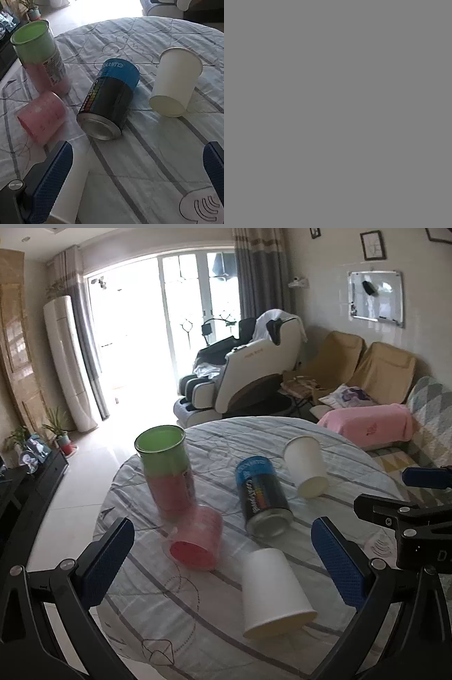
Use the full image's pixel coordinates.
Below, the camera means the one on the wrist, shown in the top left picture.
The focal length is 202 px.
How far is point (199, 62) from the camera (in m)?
0.297
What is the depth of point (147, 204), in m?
0.213
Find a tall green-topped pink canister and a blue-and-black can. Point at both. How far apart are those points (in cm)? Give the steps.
Tall green-topped pink canister: at (41, 61), depth ≈ 27.9 cm
Blue-and-black can: at (109, 100), depth ≈ 25.8 cm
Difference in the image plane ≈ 12.4 cm
Depth difference = 27.9 - 25.8 = 2.1 cm
Total distance = √(difference in the image plane² + depth difference²) = √(12.4² + 2.1²) = 12.6 cm
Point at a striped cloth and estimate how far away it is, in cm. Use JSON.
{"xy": [157, 194], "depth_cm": 22.0}
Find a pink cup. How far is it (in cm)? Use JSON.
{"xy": [42, 116], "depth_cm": 25.7}
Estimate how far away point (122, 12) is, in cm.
210.2
